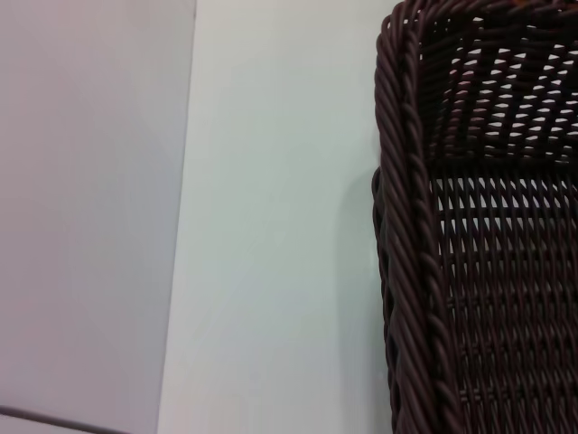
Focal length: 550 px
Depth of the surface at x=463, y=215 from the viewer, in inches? 17
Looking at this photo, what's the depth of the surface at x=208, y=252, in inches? 17
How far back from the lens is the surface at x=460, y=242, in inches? 16
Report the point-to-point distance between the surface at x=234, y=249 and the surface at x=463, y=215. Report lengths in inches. 7
